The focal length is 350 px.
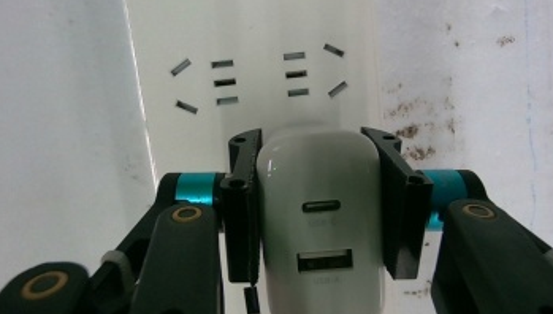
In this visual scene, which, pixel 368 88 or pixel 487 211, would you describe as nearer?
pixel 487 211

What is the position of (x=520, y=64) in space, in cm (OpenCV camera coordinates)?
(11.2, -4.3, 15.7)

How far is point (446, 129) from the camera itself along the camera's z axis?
15.7 centimetres

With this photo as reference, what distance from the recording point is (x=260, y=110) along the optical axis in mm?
122

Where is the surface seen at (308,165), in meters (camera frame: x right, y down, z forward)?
(0.007, 0.002, 0.081)

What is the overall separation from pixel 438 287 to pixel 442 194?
22 mm

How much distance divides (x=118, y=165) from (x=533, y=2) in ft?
0.650

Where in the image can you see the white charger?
(322,238)

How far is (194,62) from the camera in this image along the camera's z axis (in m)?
0.119

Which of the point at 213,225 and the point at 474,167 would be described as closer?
the point at 213,225

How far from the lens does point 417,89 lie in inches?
6.07

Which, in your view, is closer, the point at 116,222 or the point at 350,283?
the point at 350,283

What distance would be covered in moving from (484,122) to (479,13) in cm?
4.9

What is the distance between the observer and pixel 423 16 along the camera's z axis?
151 millimetres

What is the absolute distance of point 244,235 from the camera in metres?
0.080

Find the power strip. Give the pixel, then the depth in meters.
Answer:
[252, 57], 0.120 meters

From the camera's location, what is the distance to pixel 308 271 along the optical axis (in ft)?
0.275

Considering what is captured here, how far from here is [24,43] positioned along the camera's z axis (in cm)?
14.0
